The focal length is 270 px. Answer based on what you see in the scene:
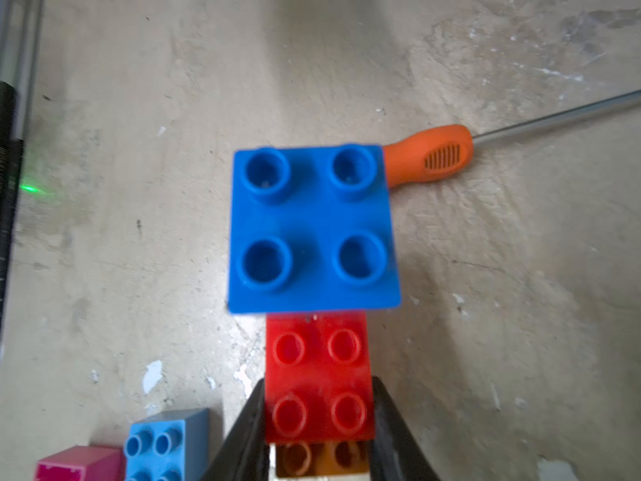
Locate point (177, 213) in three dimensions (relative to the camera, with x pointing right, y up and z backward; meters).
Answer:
(-0.099, 0.018, -0.185)

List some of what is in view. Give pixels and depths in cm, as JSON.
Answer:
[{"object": "orange brick", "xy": [320, 459], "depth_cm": 7.7}, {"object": "long red brick", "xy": [318, 374], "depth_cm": 7.6}]

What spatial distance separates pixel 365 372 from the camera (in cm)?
7.7

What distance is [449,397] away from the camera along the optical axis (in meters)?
0.12

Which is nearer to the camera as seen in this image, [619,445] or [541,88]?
[619,445]

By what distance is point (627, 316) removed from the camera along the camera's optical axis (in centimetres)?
11.8

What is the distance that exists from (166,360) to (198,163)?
123mm

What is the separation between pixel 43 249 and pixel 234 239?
0.804ft

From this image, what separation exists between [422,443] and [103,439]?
0.579 ft

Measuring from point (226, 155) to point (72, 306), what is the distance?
5.69 inches

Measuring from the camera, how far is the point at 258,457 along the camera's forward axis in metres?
0.07

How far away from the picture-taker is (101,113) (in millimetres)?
231

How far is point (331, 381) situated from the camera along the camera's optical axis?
76 mm

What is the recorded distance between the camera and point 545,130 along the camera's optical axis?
0.478 ft

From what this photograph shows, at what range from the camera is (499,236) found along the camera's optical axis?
0.449 feet

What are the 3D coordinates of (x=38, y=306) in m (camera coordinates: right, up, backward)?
(-0.204, -0.044, -0.191)

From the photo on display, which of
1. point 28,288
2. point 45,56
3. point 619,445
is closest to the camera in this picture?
point 619,445

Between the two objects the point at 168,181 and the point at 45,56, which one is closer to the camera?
the point at 168,181
